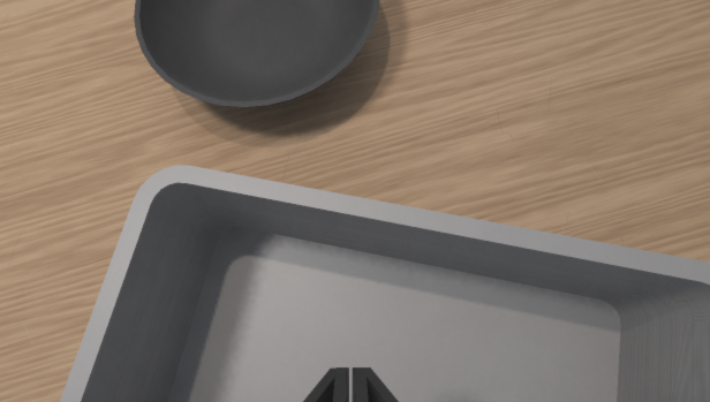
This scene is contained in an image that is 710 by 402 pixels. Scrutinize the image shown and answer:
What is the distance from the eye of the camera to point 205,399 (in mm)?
192

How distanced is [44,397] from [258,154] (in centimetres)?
16.2

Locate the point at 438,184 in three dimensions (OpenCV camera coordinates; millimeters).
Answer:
(45, -8, 223)

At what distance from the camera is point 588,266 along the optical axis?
14.7 cm

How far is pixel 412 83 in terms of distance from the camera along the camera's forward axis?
0.244m

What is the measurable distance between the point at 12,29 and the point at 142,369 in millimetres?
247

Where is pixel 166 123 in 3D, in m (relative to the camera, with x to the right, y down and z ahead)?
(-0.110, -0.044, 0.244)

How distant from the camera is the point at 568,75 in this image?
0.240m

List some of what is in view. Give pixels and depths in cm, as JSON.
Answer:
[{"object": "bin", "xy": [437, 321], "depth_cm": 19.8}, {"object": "bowl", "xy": [255, 21], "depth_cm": 25.9}]

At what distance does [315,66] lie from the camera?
245 millimetres

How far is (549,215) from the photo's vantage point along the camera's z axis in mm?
215

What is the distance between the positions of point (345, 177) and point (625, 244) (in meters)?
0.146

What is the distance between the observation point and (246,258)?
213 millimetres

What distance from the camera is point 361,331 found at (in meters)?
0.198
